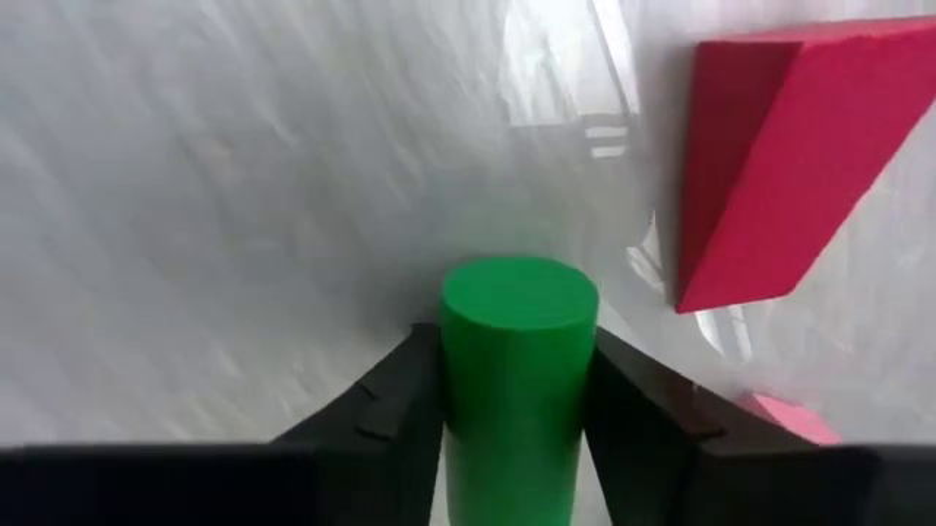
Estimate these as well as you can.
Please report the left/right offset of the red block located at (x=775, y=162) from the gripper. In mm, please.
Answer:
I'd say 42 millimeters to the right.
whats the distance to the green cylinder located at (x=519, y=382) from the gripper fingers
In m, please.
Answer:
0.028 meters from the fingertips.
